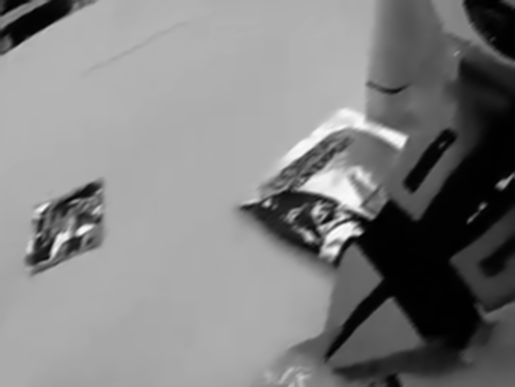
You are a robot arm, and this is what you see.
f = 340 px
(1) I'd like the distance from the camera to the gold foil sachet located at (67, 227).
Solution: 0.214 m or so.
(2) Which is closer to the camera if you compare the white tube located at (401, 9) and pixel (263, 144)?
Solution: The white tube located at (401, 9), I think.
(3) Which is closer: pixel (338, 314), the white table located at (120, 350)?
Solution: Pixel (338, 314).
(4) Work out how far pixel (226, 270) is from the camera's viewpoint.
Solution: 0.174 m or so.
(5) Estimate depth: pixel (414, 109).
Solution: The depth is 0.230 m.
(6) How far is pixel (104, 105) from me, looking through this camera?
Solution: Somewhere near 0.322 m.
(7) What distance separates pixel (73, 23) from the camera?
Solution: Roughly 0.678 m from the viewpoint.
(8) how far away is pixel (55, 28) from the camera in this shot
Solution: 0.708 m.
